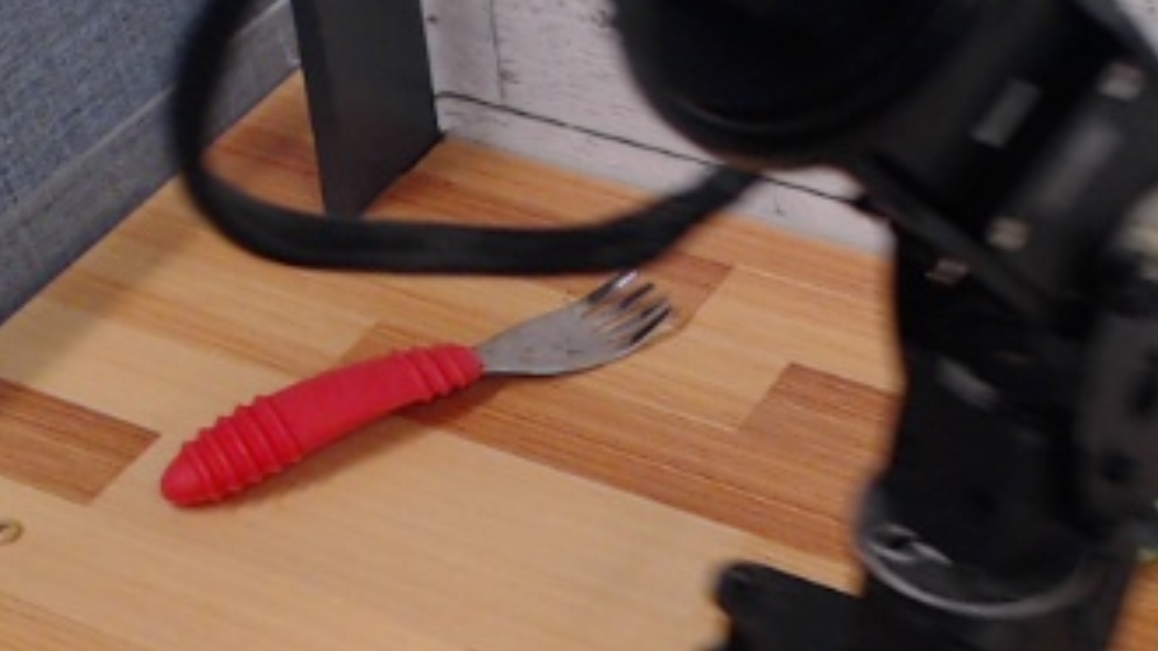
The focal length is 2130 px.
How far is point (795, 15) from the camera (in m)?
0.21
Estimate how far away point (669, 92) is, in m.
0.23
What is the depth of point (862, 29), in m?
0.22
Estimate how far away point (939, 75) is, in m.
0.22
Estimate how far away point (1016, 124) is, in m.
0.26
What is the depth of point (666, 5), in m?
0.23
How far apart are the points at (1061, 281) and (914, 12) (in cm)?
6.7
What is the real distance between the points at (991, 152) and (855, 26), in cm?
4.4
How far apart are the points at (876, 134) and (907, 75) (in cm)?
0.7
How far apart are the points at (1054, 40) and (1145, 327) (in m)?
0.06
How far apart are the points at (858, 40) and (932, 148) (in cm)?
3.4
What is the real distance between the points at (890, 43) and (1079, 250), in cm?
6.4
